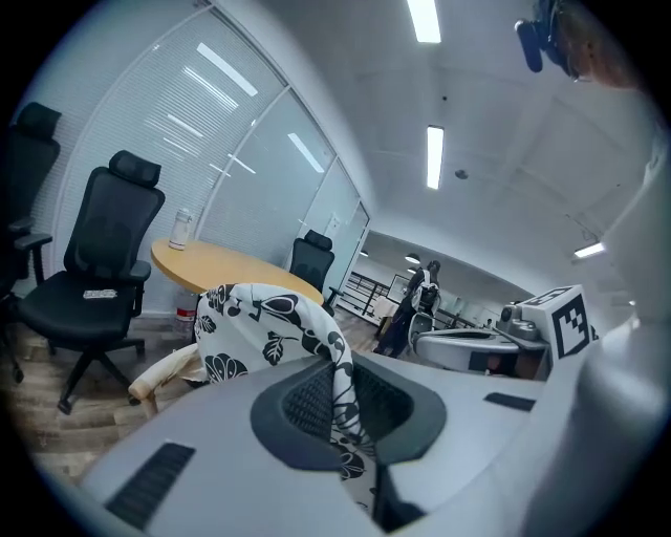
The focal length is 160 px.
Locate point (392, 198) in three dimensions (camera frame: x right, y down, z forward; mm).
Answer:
(1343, -1762, 3552)

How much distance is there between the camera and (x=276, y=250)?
1734 millimetres

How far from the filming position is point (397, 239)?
137.04 inches

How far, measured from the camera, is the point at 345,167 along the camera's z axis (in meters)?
2.114

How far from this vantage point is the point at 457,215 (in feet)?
9.497

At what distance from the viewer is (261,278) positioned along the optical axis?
78.0 centimetres

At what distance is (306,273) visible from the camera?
171.4 centimetres

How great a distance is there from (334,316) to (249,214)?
2.340 metres

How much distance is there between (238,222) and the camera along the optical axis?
4.107 feet

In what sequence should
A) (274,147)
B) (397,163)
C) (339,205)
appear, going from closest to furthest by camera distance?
1. (274,147)
2. (339,205)
3. (397,163)

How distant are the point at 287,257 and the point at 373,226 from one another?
246.5cm

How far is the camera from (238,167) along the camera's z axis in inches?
40.99

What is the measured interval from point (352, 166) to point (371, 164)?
698mm

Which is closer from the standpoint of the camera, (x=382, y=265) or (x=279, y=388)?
(x=279, y=388)

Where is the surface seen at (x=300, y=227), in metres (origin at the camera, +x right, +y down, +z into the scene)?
(-0.466, -0.549, 1.915)

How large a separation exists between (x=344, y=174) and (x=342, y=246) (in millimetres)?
1302

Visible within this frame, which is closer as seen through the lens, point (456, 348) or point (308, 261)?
point (456, 348)
